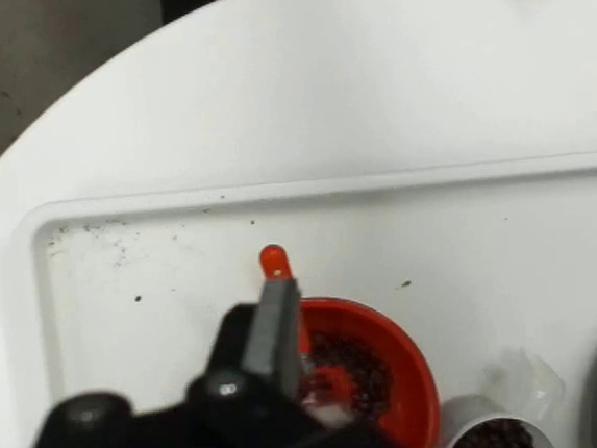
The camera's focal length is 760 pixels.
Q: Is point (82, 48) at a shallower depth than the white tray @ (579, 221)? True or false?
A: False.
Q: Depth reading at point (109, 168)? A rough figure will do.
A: 564 mm.
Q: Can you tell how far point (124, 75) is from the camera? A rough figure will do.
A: 562 mm.
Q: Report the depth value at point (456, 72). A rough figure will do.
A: 569 mm.
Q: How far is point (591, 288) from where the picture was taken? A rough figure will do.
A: 569 mm.
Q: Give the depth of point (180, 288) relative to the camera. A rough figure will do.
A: 562 mm.
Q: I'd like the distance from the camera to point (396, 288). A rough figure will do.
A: 567 mm.
